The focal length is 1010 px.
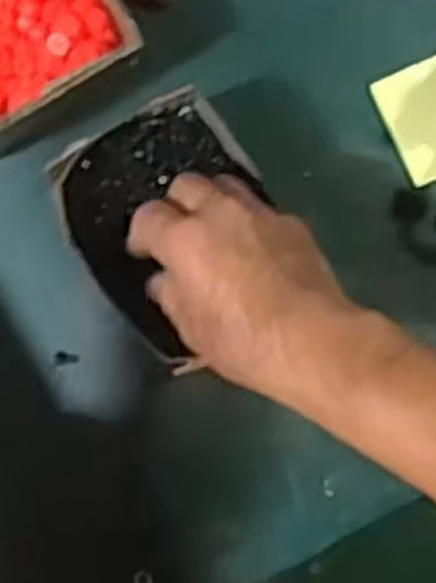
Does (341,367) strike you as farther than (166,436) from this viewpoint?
No

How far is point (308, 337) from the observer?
0.477m

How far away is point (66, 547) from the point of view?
0.651m

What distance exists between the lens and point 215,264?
49.5 cm

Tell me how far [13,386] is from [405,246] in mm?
272

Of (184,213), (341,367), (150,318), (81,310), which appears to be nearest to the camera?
(341,367)

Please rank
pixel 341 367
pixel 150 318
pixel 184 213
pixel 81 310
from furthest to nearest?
pixel 81 310 > pixel 150 318 > pixel 184 213 > pixel 341 367

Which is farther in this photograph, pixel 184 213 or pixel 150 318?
pixel 150 318

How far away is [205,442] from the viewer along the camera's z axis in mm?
661

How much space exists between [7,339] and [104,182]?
0.420 ft

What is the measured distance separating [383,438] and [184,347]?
0.436ft

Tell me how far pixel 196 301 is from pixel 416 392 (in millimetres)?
118

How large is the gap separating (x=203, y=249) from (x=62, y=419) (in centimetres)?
20.3

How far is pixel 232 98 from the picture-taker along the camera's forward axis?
65.9 centimetres

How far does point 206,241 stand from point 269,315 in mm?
51

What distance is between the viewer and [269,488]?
67.0cm

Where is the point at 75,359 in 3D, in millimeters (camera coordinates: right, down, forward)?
(-91, 43, 645)

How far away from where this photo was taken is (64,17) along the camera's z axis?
1.891 feet

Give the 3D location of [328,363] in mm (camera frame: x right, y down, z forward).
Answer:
(51, 33, 470)

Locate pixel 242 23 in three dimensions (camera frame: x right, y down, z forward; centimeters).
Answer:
(1.6, -17.9, 66.5)

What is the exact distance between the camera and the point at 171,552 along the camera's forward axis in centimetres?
66.3

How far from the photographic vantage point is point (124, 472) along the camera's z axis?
0.654 meters
